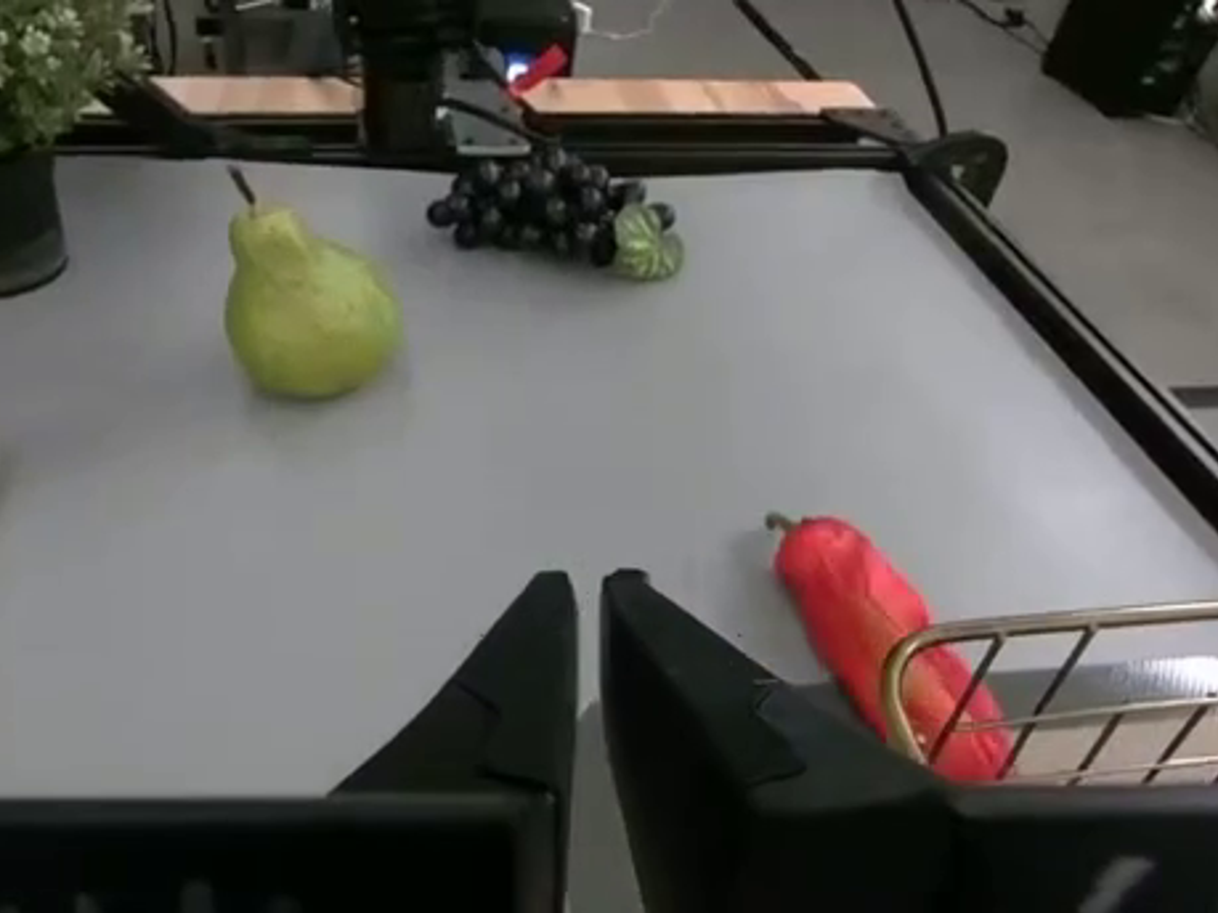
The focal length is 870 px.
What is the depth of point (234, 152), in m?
0.580
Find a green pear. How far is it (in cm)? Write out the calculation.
Position in the image: (309, 303)
Opposite edges: (226, 302), (399, 302)
Size in pixels = 399 − 226 = 173 px
Actual size ≈ 7.8 cm
Distance from the camera = focal length × actual size ÷ size in pixels = 870 × 7.8 ÷ 173 = 39.2 cm
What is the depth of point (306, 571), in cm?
35.1
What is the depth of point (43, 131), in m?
0.398
